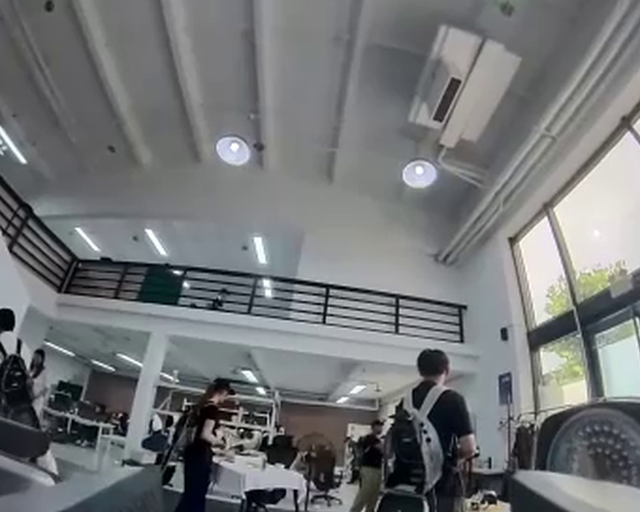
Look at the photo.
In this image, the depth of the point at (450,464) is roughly 1.1 metres.
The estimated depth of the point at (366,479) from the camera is 3.6 metres.
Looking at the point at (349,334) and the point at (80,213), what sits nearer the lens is the point at (349,334).
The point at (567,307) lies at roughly 2.9 metres from the camera.
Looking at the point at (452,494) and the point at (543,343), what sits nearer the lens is the point at (452,494).
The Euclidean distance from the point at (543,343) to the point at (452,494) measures 3.2 metres.
